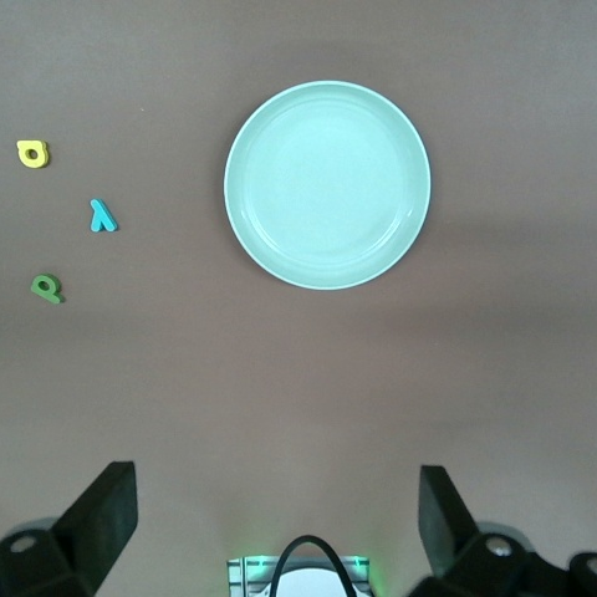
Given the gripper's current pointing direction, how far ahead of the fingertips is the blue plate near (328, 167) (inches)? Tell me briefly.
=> About 13.0 inches.
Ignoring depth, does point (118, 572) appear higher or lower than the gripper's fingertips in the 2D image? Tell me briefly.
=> Point (118, 572) is lower in the 2D image.
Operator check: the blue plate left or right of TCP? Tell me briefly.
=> The blue plate? right.
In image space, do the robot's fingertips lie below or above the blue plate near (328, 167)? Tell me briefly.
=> The robot's fingertips appear below the blue plate near (328, 167) in the frame.
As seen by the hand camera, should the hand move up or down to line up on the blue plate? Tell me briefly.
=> Should be up.
